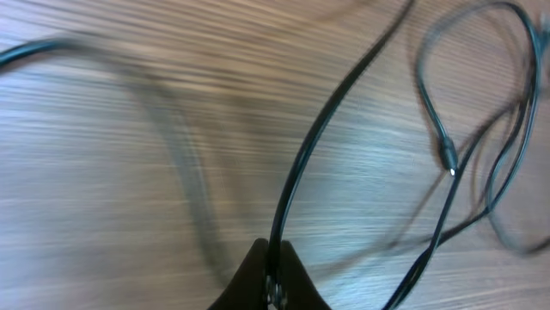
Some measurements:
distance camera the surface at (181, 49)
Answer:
111 millimetres
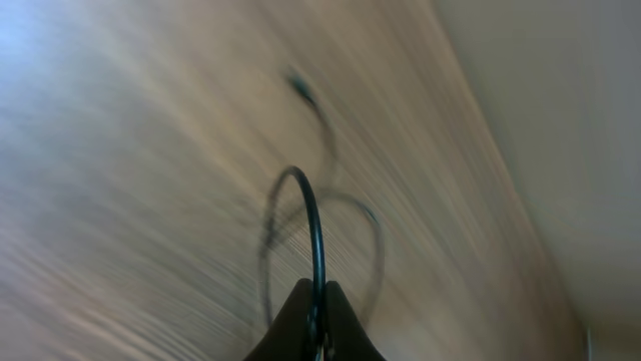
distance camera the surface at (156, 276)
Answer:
254 millimetres
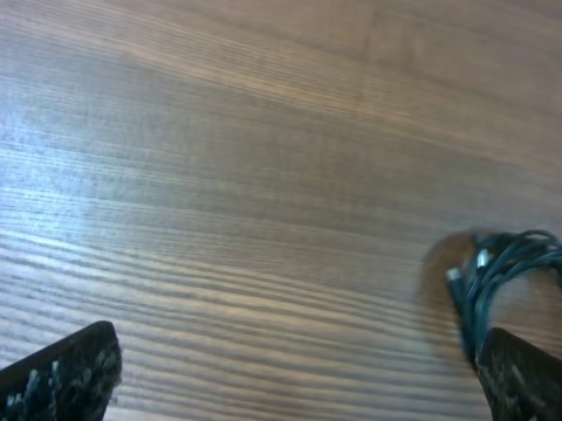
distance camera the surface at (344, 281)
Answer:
252 millimetres
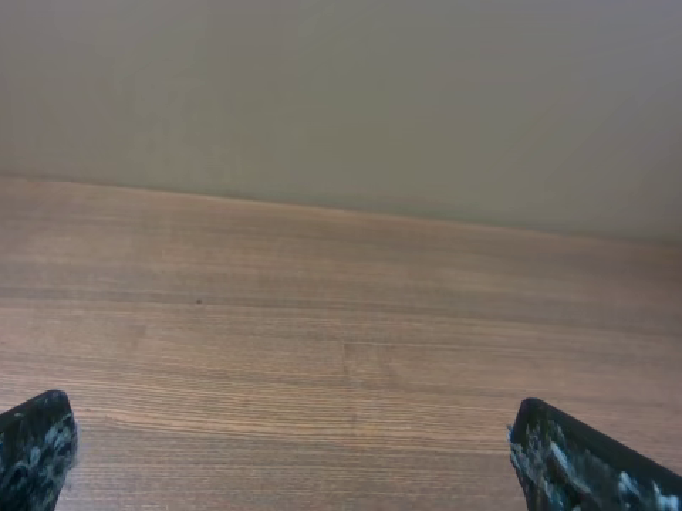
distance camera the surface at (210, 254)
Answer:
478 millimetres
